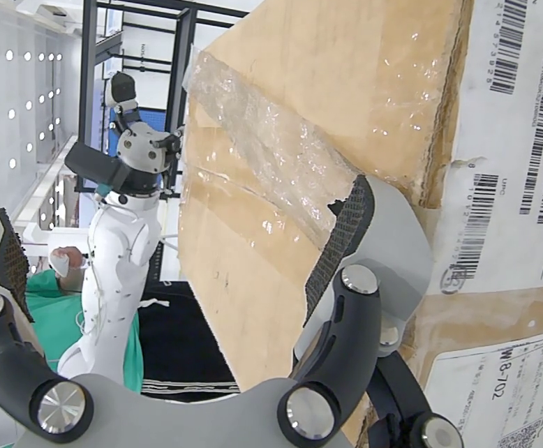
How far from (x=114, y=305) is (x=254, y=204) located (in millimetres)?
422

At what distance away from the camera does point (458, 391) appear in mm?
141

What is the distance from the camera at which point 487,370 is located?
5.65 inches

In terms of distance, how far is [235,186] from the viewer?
223 mm

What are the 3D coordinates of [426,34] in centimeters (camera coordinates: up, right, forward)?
(5.8, 4.8, 10.5)

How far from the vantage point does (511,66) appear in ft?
0.353

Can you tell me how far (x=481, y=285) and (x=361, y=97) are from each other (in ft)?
0.252

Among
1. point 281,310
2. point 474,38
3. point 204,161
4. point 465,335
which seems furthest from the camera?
point 204,161

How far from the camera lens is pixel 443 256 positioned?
0.117 m

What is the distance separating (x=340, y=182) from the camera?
129mm

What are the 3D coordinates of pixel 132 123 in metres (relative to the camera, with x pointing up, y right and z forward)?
(0.132, -0.186, 0.410)

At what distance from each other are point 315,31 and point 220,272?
0.187 metres

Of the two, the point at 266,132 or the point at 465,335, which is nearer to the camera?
the point at 465,335

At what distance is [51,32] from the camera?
16.469 ft

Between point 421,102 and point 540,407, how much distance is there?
145 millimetres

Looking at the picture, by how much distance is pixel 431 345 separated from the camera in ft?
0.419

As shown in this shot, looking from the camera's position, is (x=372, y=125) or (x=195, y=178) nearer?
(x=372, y=125)

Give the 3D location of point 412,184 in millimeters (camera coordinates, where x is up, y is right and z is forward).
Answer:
(13, 43, 114)

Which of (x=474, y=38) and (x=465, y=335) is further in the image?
(x=465, y=335)

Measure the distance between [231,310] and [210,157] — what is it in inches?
5.08

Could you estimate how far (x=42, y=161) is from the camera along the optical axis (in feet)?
18.422

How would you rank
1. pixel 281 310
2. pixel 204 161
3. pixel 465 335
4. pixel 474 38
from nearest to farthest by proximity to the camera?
pixel 474 38 → pixel 465 335 → pixel 281 310 → pixel 204 161

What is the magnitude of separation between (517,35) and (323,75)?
69mm
